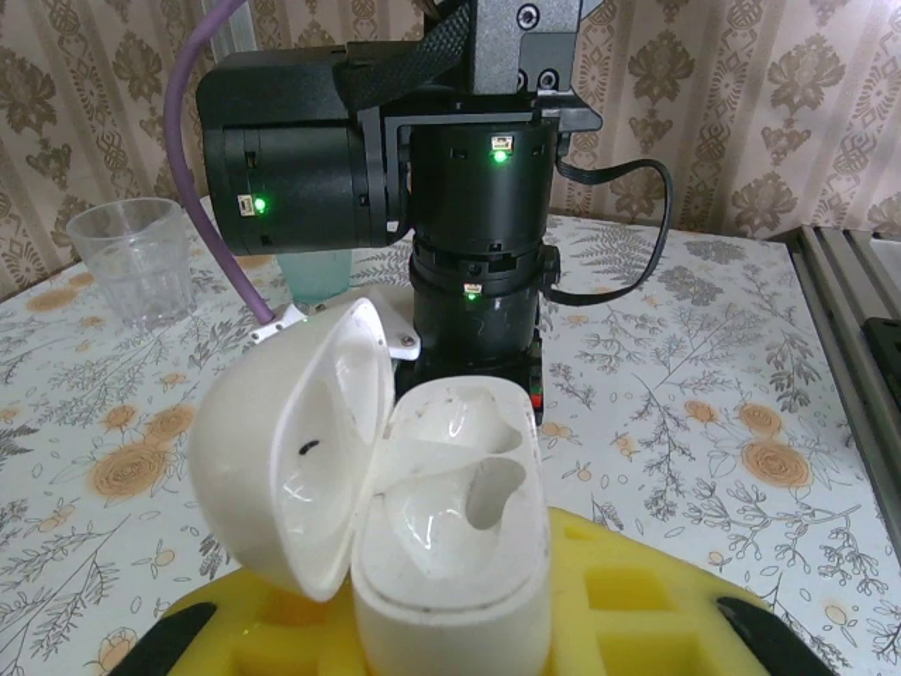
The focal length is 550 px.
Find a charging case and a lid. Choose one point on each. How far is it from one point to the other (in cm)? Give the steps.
Charging case: pixel (324, 479), depth ≈ 6.0 cm
Lid: pixel (289, 423), depth ≈ 5.3 cm
Offset across the image ≈ 0.7 cm
Depth offset = 6.0 − 5.3 = 0.7 cm
Straight-line distance = √(offset across the image² + depth offset²) = √(0.7² + 0.7²) = 1.0 cm
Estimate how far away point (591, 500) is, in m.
0.32
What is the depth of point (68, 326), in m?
0.47
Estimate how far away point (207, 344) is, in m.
0.45
